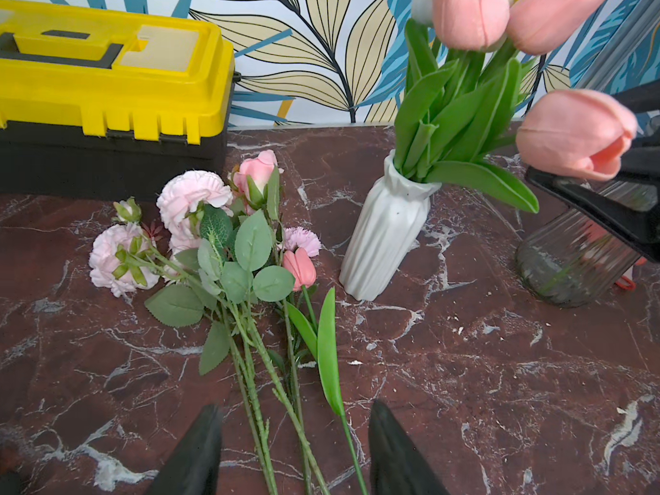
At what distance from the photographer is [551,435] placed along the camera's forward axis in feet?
1.257

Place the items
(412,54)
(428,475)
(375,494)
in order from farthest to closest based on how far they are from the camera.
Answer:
(412,54), (375,494), (428,475)

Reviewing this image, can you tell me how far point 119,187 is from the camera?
15.62 inches

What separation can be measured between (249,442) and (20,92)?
1.287 ft

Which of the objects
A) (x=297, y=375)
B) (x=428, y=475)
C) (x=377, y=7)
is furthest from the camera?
(x=377, y=7)

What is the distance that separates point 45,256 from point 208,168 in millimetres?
223

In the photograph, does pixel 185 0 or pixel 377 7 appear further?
pixel 377 7

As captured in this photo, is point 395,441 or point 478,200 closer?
point 395,441

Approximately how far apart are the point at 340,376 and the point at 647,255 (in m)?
0.265

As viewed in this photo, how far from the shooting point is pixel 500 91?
182 millimetres

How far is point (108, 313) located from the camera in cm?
34.3

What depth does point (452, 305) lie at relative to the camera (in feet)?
1.474

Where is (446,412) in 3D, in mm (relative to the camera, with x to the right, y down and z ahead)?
(119, 162, 370)

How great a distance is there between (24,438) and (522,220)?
27.11 inches

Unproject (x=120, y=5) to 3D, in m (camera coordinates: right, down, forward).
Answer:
(-0.291, -0.315, 0.403)

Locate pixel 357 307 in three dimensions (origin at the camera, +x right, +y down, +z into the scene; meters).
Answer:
(0.031, 0.069, 0.417)

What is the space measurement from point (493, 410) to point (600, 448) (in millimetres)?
111

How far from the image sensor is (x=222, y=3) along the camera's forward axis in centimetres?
44.3

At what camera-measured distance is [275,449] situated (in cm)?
31.4

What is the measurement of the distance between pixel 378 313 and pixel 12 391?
390 mm

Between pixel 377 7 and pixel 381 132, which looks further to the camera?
pixel 381 132

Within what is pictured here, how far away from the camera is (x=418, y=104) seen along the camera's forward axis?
0.217 metres

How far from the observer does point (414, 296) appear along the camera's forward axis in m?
0.444
